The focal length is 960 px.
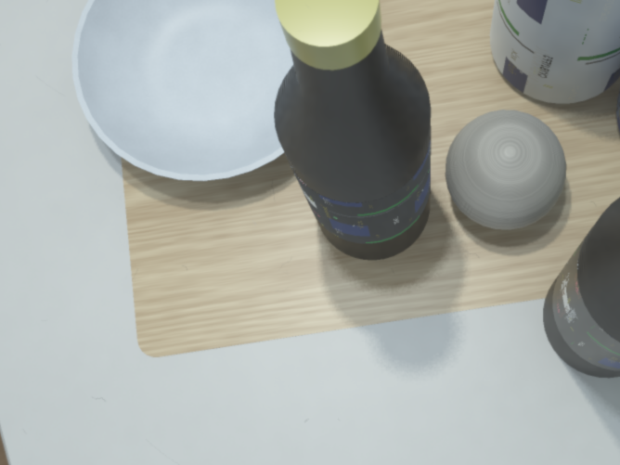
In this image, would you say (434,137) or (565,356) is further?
(434,137)

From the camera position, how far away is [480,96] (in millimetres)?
504

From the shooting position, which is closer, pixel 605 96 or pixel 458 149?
pixel 458 149

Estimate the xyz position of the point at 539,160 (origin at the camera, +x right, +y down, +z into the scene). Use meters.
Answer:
(0.105, -0.033, 0.437)

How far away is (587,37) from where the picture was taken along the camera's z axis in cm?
41.4

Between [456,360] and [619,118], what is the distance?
14.8 cm

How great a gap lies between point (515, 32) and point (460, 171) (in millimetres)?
69

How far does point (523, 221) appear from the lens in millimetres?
450

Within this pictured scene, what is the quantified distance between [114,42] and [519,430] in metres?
0.291

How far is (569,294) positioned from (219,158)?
20.0cm

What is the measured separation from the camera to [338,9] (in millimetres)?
274

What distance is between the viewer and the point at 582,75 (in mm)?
456

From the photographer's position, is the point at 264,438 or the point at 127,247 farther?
the point at 127,247

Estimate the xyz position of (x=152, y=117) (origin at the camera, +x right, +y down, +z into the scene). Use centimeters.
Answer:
(-8.4, -6.1, 51.6)

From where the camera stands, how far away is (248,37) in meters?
0.524

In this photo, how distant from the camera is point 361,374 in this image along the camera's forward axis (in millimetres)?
479

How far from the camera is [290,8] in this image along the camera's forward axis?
10.84 inches
